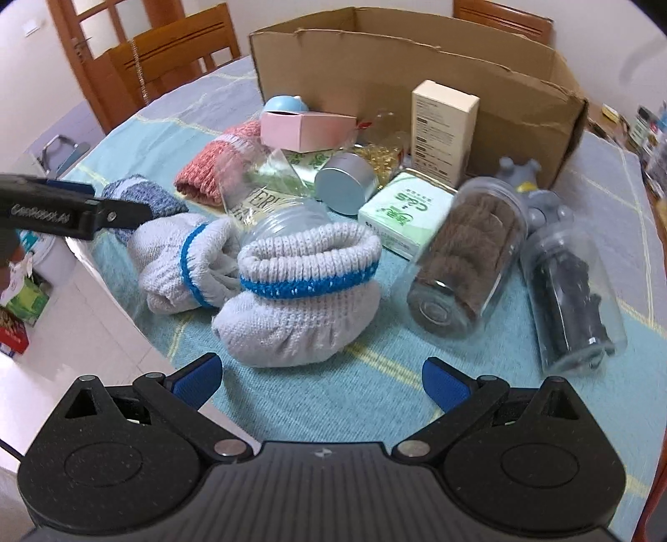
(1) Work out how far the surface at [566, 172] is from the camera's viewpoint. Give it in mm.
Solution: 230 millimeters
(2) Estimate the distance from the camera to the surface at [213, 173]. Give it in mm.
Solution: 208 millimeters
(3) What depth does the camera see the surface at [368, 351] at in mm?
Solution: 159 millimeters
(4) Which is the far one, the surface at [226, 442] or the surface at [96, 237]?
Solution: the surface at [96, 237]
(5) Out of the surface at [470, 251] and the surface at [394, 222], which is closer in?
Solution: the surface at [470, 251]
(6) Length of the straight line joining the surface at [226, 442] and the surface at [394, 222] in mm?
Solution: 154 millimeters
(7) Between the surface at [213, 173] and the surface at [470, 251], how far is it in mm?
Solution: 180 millimeters
